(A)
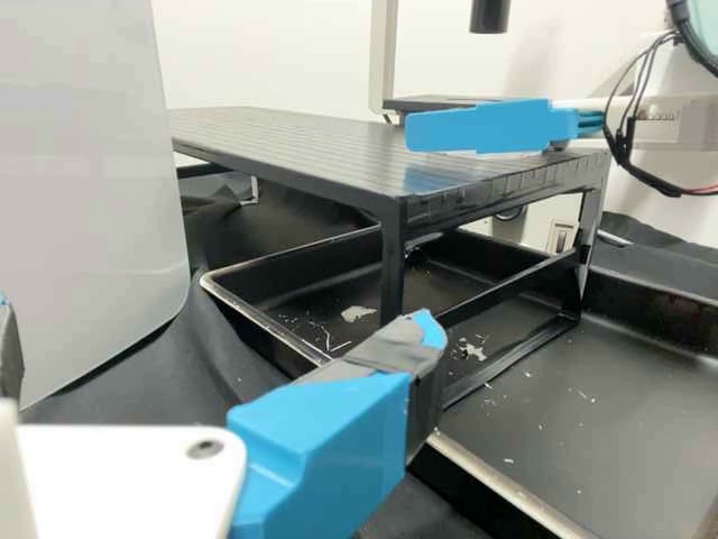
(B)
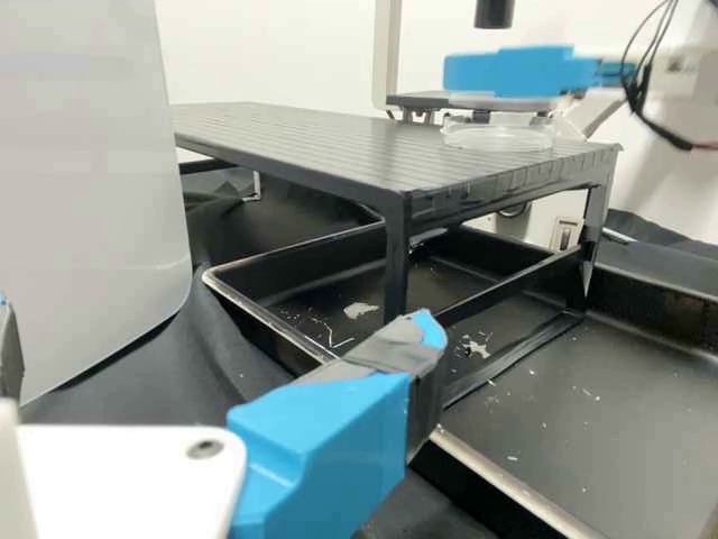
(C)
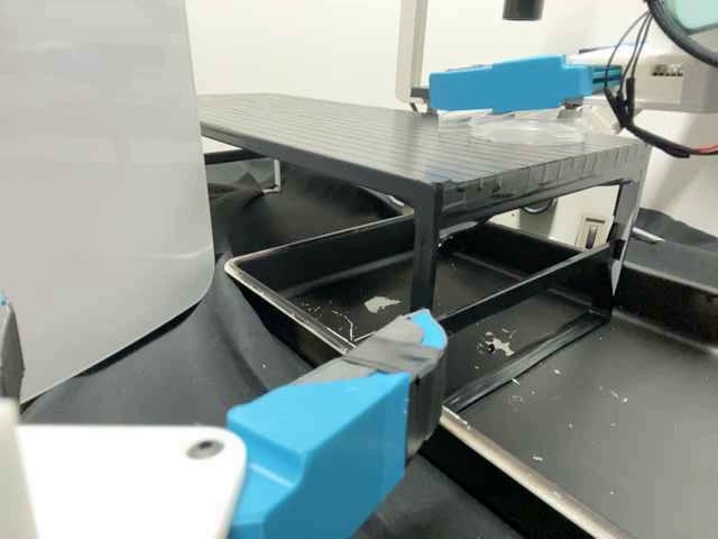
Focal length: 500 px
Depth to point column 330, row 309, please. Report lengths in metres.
Looks like 0.434 m.
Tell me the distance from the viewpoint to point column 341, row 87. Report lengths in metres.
Somewhere near 1.008 m.
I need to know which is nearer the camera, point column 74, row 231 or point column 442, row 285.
Point column 74, row 231, by the look of it.
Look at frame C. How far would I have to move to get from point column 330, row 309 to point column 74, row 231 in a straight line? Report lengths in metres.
Approximately 0.202 m.
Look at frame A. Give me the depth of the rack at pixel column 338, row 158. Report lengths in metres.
Close to 0.343 m.
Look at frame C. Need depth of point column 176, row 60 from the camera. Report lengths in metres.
Estimated at 0.349 m.
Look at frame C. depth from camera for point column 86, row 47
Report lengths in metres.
Roughly 0.290 m.
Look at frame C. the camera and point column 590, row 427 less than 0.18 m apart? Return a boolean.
false
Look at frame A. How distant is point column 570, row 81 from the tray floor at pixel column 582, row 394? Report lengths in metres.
approx 0.522 m
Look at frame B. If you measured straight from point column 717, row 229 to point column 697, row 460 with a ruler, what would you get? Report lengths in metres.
They're about 0.464 m apart.
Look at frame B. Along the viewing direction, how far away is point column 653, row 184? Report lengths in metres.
Maybe 0.674 m.
